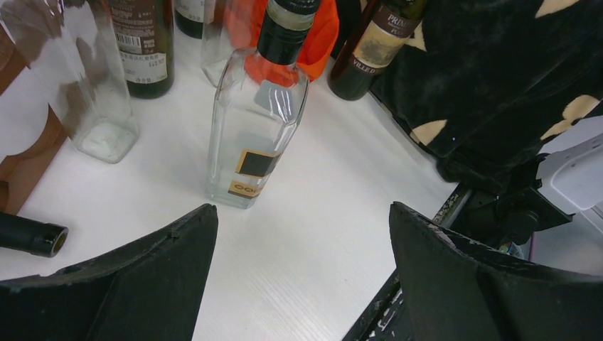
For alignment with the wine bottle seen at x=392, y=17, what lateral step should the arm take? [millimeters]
Right by 116 mm.
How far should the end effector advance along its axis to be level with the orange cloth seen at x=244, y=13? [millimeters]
Roughly 306 mm.
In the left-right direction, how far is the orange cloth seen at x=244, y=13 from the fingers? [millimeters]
Left by 72 mm.
